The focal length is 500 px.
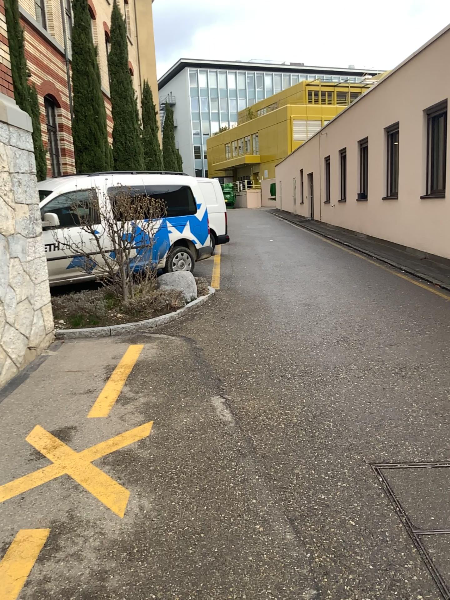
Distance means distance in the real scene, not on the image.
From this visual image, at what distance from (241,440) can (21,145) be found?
3.34 meters

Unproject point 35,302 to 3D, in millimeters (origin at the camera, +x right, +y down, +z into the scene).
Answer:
(-1810, 86, 4777)

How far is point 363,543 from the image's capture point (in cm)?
219

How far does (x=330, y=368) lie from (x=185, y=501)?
7.05ft

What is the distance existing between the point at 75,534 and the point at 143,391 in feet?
5.43

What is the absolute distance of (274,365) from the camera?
436cm

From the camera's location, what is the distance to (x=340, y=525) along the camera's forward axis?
231 centimetres

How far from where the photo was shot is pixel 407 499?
2.48 m

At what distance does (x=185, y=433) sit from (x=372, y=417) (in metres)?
1.28

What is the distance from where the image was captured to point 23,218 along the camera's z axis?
15.1ft

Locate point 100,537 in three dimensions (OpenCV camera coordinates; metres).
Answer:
(-0.56, 1.10, 2.26)

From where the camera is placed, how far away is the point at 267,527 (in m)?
2.30

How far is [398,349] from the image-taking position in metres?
4.81

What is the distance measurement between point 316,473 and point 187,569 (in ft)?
3.11

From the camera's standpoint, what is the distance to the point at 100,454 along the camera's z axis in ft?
9.41

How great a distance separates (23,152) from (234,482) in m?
3.57

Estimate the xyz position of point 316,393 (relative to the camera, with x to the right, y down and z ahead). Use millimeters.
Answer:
(701, 761, 3781)

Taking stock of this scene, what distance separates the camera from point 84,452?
282 centimetres
